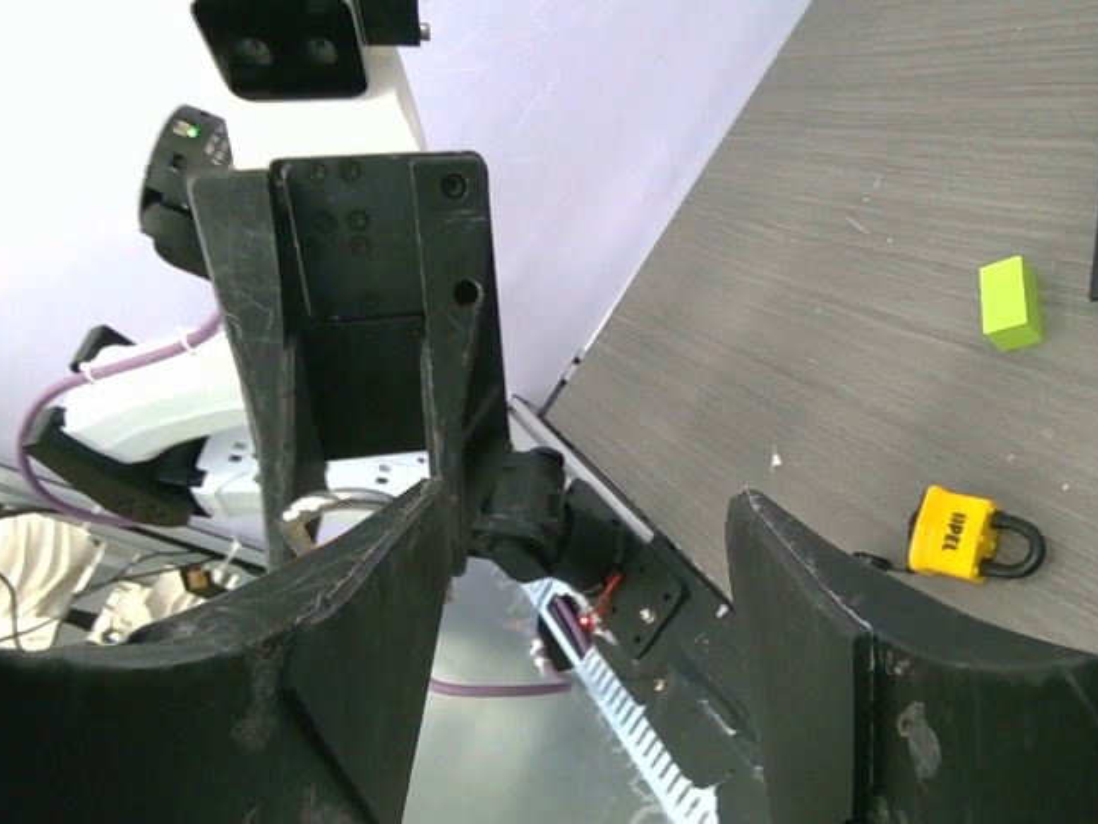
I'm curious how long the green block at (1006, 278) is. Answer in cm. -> 5.4
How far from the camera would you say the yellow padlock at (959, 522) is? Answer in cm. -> 39.9
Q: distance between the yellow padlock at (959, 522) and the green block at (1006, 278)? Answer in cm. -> 15.5
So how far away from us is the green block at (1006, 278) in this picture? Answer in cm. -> 44.3
